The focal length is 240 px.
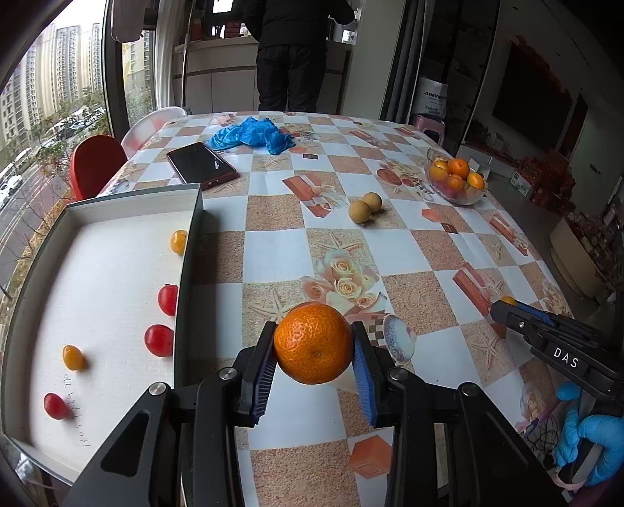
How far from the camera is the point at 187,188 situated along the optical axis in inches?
8.98

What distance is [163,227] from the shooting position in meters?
0.22

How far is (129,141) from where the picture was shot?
0.85 metres

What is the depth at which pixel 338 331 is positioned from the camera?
9.9cm

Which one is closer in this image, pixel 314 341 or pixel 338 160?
pixel 314 341

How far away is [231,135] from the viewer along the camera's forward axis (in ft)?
1.24

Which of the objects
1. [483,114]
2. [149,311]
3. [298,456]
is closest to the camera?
[298,456]

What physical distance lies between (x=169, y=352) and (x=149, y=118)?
1.38m

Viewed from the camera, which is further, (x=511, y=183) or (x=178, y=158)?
(x=511, y=183)

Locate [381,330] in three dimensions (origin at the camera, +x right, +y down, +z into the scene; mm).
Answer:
(54, 52, 186)

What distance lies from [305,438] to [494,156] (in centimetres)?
305.1

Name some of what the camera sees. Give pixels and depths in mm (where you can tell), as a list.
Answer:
- white tray (98, 273)
- phone (201, 166): 306 mm
- large orange mandarin (313, 343): 94 mm
- red chair (96, 164)
- person (293, 51)

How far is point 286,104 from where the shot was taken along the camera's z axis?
1.17m

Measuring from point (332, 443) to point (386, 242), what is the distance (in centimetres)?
20.3

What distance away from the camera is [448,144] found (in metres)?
1.90

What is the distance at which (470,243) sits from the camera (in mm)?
283

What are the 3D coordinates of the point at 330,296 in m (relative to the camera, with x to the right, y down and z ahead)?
(0.013, 0.025, 0.201)

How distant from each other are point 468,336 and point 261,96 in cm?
146.5
